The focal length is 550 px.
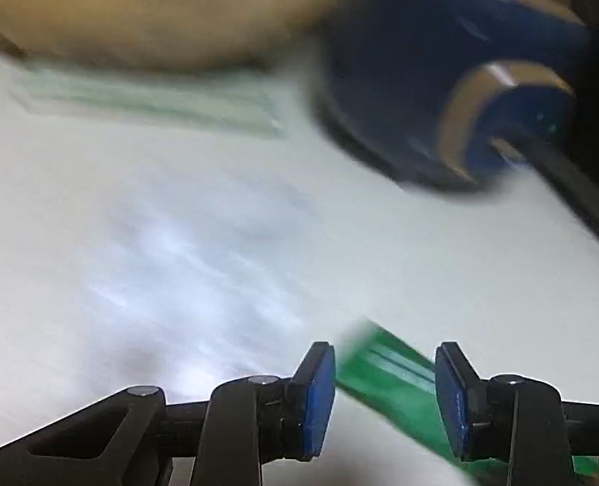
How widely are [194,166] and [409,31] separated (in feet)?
0.620

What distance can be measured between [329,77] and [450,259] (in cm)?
18.8

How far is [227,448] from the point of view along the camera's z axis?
8.0cm

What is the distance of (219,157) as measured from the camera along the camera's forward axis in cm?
42.7

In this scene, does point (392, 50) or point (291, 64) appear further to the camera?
point (291, 64)

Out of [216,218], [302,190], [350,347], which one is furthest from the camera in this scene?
[302,190]

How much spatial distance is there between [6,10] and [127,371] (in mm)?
360

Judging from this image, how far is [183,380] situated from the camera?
26.4 centimetres

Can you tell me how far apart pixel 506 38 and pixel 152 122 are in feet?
0.942

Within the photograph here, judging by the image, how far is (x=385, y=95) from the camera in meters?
0.411

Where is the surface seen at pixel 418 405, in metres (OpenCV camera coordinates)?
(0.059, 0.083, 0.266)

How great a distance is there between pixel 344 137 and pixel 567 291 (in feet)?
0.801

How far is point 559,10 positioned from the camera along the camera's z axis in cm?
38.2

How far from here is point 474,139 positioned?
397 millimetres

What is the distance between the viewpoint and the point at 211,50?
46.8cm

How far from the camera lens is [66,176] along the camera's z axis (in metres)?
0.360

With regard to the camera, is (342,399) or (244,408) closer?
(244,408)

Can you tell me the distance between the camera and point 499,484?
253 mm

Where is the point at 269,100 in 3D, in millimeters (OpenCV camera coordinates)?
(-30, -132, 501)

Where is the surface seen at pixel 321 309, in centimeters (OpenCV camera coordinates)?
(1.3, 4.0, 32.7)

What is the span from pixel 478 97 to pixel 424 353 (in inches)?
7.45

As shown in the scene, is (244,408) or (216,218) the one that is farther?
(216,218)

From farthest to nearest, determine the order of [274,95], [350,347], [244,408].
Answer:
[274,95] → [350,347] → [244,408]
